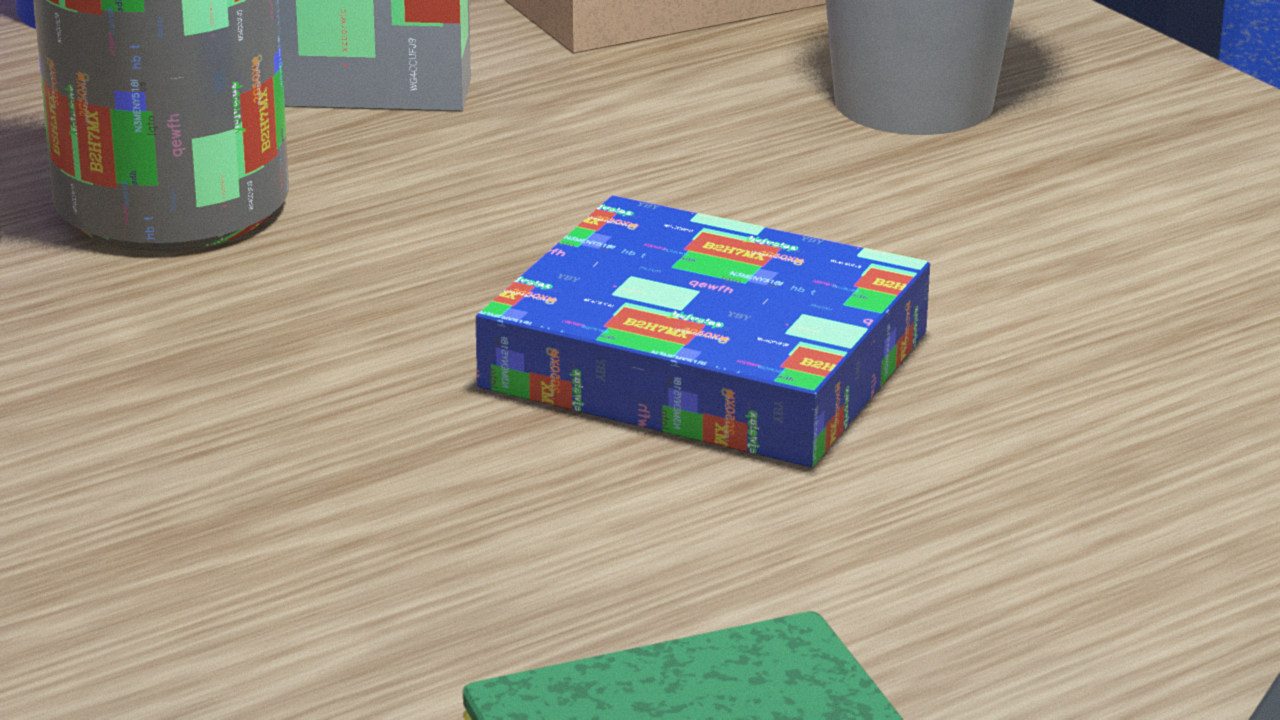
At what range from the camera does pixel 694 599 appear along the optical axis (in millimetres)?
821

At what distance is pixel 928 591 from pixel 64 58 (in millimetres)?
344

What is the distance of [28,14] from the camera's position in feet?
3.85

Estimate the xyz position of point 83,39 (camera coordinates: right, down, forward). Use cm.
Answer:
(-17.8, -10.3, 96.7)

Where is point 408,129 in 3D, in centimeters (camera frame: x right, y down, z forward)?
(-8.4, -8.3, 109.2)

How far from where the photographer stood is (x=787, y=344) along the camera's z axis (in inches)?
35.22

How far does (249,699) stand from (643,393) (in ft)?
0.57

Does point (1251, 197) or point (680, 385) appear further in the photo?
point (1251, 197)

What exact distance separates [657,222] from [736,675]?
25.4 cm

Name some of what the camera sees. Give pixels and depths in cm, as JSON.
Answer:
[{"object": "box", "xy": [705, 328], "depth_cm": 90.3}]

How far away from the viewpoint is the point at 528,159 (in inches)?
42.14

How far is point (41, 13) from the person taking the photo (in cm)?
97.9

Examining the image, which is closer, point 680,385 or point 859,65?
point 680,385

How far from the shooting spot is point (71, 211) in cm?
100.5

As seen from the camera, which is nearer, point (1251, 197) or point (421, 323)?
point (421, 323)

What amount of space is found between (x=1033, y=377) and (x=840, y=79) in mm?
204

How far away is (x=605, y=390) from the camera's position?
2.960 ft

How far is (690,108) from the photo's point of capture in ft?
3.64
